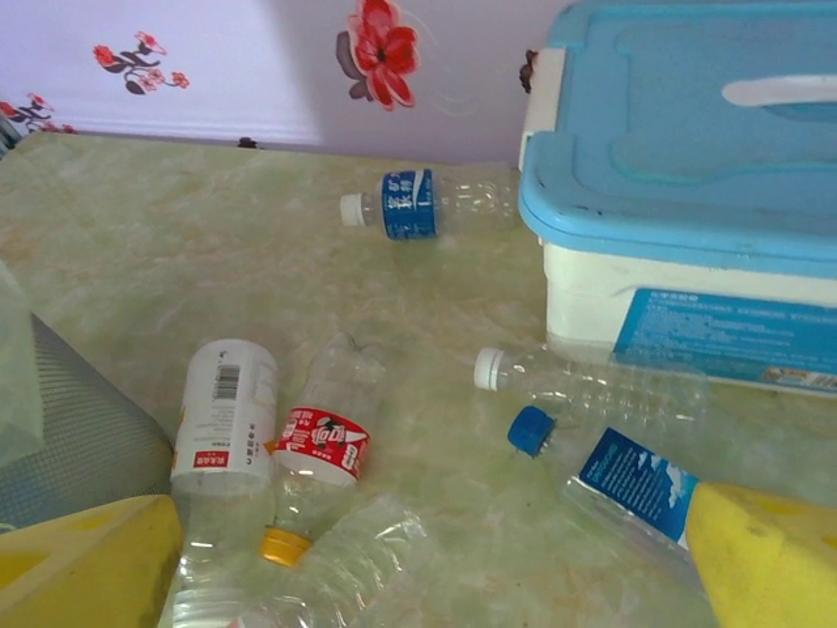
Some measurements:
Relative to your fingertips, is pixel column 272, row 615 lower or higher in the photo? lower
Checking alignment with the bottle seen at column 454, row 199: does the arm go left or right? right
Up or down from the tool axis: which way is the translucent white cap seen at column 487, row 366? down
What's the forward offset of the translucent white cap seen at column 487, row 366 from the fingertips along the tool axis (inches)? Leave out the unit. 10.2
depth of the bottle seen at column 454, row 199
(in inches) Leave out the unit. 18.2
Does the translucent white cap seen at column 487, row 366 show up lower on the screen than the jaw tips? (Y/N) N
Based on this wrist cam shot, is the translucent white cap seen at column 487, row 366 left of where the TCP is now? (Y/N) N
